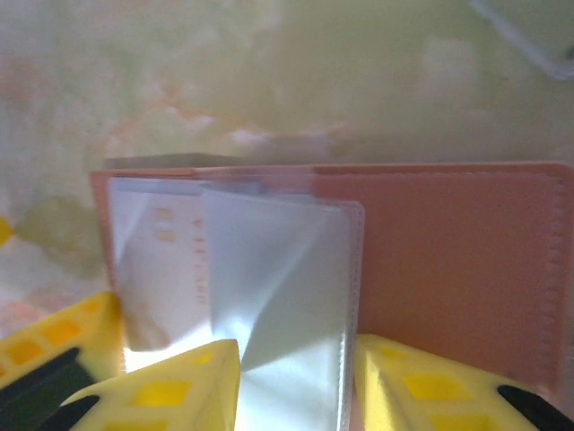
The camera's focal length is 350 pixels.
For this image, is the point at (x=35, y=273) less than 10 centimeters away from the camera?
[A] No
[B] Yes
A
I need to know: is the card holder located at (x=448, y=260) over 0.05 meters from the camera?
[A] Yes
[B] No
A
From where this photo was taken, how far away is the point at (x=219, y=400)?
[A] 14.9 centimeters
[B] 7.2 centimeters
B
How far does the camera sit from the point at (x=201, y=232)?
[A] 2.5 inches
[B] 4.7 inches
B
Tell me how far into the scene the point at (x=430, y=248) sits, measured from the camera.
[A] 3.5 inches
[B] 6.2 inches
A
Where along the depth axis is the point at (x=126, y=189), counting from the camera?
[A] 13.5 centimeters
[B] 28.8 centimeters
A
